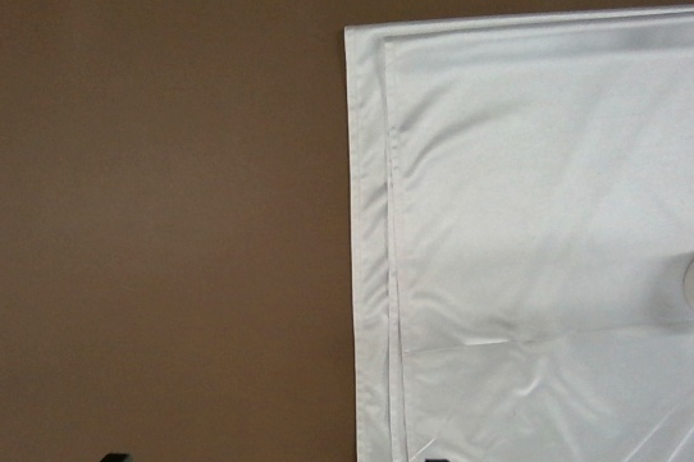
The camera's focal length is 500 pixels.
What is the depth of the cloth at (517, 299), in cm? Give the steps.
Actual size ≈ 39.0 cm
Endpoints: (353, 303), (682, 297)
Size in pixels = √((682 − 353)² + (303 − 297)²) = 329 px
Distance = focal length × actual size / size in pixels = 500 × 39.0 / 329 = 59.3 cm
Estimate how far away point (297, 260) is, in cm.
58.0
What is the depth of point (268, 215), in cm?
57.2
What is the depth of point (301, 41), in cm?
54.6
